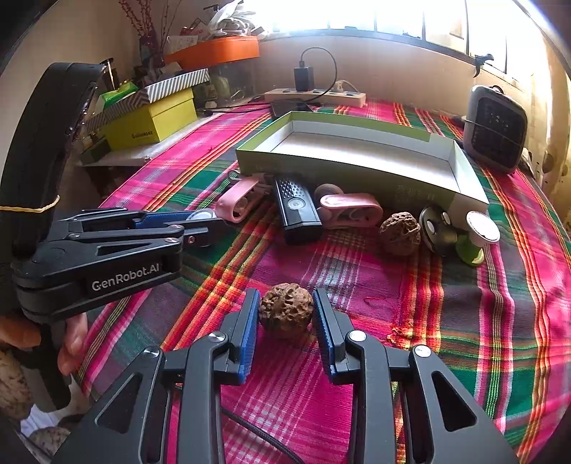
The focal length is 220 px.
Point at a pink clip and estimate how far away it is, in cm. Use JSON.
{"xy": [343, 210], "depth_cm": 15.7}
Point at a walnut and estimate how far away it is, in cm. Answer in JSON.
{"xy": [286, 308], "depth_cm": 10.5}
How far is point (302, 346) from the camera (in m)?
0.110
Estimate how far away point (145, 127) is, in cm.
37.0
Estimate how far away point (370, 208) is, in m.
0.154
